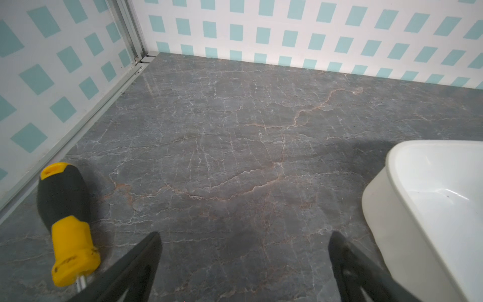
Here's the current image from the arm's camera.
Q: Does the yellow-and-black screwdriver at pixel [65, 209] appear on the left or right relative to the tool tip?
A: left
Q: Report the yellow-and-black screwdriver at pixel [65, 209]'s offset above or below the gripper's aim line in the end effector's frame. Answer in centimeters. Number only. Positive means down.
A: 2.1
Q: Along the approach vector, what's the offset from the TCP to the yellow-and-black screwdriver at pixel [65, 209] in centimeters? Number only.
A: 4.3
